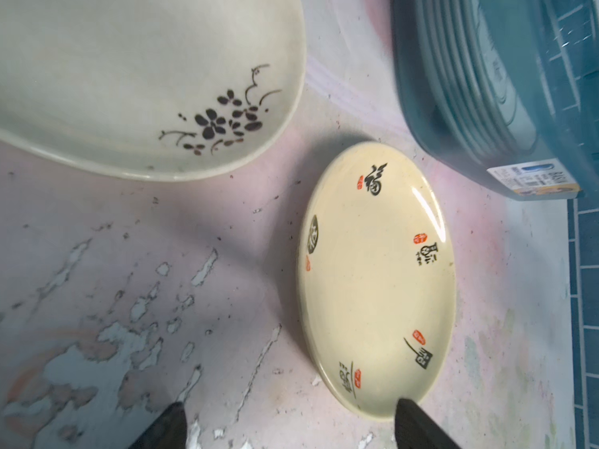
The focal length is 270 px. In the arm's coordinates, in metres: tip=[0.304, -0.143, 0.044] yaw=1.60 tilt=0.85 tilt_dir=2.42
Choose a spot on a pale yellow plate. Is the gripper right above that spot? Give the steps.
Pale yellow plate: at (376, 256)
Going straight down, the gripper lands at: (248, 379)
Error right in the picture: about 0.094 m
Error up in the picture: about 0.057 m
Picture right, in the arm's axes = (cos(yaw), sin(yaw)) = (cos(1.60), sin(1.60)) = (-0.029, 1.000)
Picture up, in the arm's axes = (-sin(yaw), cos(yaw)) = (-1.000, -0.029)
Move = error right * picture right + error up * picture up = 0.094 * (-0.029, 1.000) + 0.057 * (-1.000, -0.029) = (-0.060, 0.092) m
Goal = tip + move = (0.304, -0.143) + (-0.060, 0.092) = (0.244, -0.051) m
Distance to move = sqrt((-0.060)^2 + 0.092^2) = 0.110 m
Lined up (within 0.02 m)? 0.110 >= 0.02, so no
